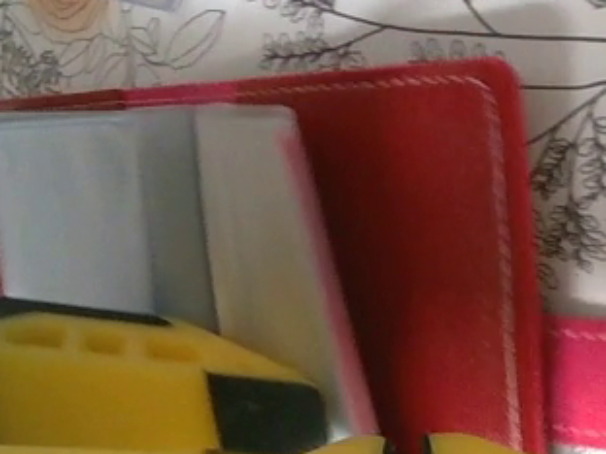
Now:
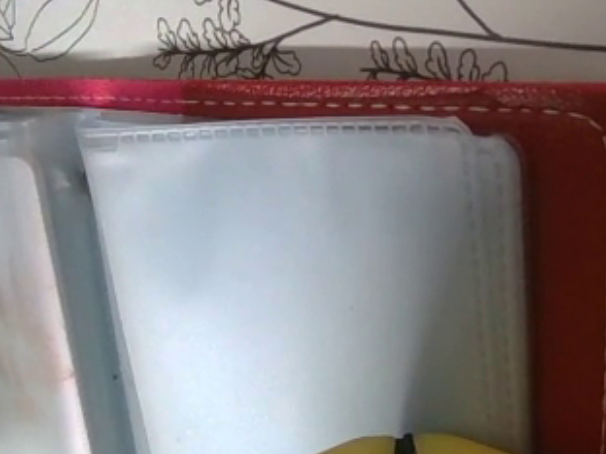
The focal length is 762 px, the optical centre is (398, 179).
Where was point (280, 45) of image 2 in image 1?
[350, 48]
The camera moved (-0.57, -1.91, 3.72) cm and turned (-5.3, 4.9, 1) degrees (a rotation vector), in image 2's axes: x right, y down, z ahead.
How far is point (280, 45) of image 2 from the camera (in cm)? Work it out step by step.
In image 1: (350, 48)
Lens distortion: small
Corrected for the turn = (350, 48) rotated by (5.3, -4.9, -1) degrees = (279, -26)
Disparity in y = -26 - 45 = -71 px
Pixels from centre = -26 - 179 = -205 px
Depth = (focal length * move down - pixels from centre * move ahead) / disparity = (762 * (-1.91) - (-205) * 3.72) / (-71) = (-1455.42 - (-762.6)) / (-71) = -692.82 / (-71) = 9.8 cm
